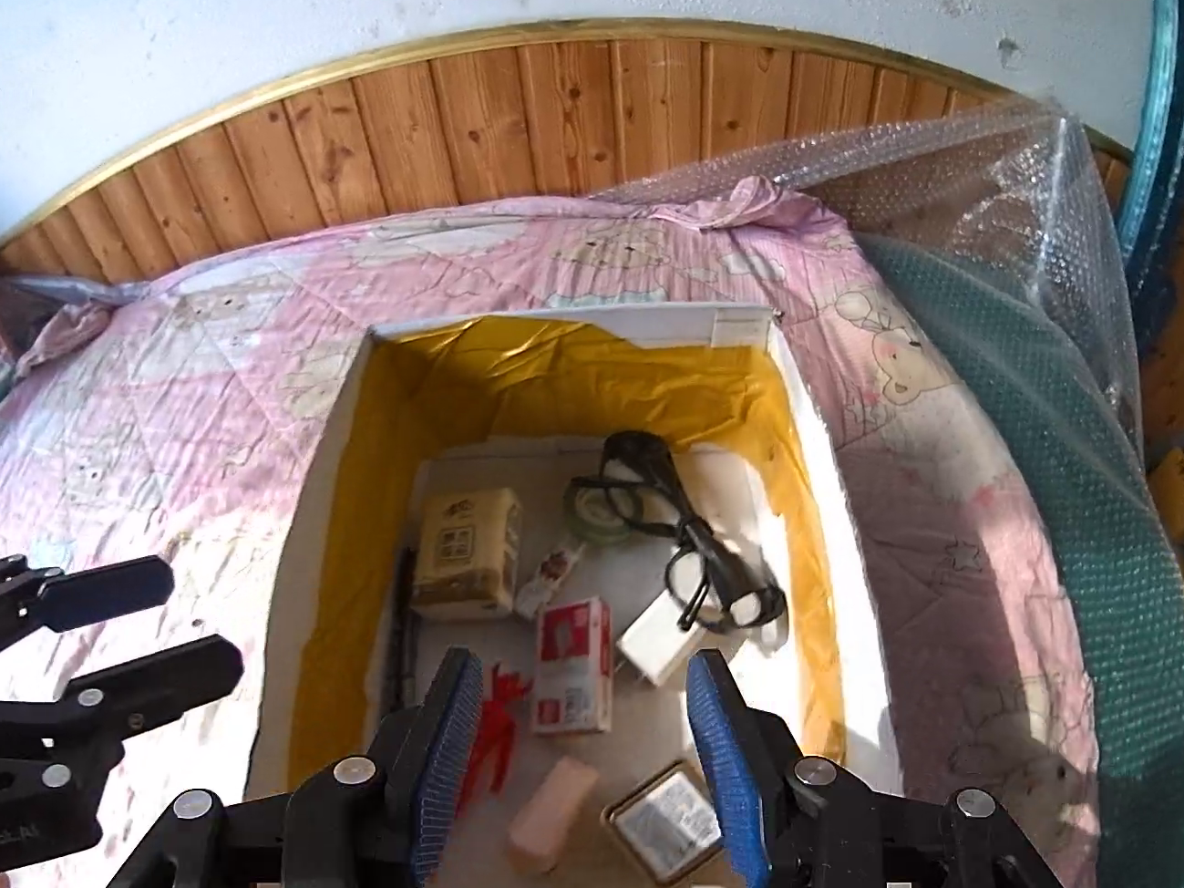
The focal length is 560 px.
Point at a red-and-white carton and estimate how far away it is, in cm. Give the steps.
Location: (574, 676)
Edges: (570, 733), (576, 601)
Size in the image = sqrt((576 - 570)**2 + (733 - 601)**2) = 132 px
True size ~ 6.7 cm
Distance from the camera = focal length * true size / size in the image = 560 * 6.7 / 132 = 28.4 cm
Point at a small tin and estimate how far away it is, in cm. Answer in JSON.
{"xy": [668, 821], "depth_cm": 20.3}
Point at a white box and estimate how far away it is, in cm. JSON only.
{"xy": [823, 498], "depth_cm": 21.8}
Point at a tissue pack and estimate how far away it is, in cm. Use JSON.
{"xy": [468, 552], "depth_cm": 30.2}
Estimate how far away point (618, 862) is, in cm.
23.4
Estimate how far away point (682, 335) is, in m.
0.28
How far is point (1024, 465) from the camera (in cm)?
34.5
